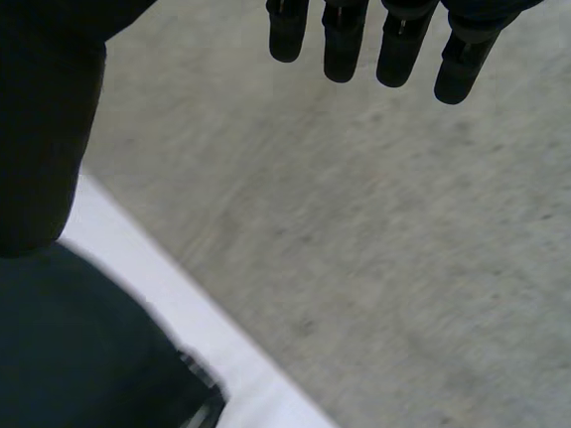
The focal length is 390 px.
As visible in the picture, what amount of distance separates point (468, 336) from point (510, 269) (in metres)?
0.094

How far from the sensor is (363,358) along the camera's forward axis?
0.516 m

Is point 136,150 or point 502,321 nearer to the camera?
point 502,321

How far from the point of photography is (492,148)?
1.566ft

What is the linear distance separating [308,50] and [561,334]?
1.554ft

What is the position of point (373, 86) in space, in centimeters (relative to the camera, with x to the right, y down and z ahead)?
(11.7, -16.9, 52.6)

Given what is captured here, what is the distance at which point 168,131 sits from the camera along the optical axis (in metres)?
0.631

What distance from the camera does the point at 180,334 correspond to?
492mm

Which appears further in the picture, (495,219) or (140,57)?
(140,57)

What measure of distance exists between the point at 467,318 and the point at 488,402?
0.100 metres

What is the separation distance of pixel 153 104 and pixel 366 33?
13.86 inches

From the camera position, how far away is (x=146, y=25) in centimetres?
65.2

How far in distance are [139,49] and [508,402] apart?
739mm

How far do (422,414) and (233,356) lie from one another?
0.818 ft

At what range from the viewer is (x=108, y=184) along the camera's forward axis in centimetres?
66.7

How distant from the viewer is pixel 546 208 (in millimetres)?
456

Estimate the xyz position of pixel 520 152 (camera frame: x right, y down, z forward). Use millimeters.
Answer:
(275, -72, 467)

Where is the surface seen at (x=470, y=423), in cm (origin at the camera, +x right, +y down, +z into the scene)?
(22.2, 25.2, 47.2)

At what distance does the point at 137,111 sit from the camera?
2.141ft

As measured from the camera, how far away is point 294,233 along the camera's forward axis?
554mm
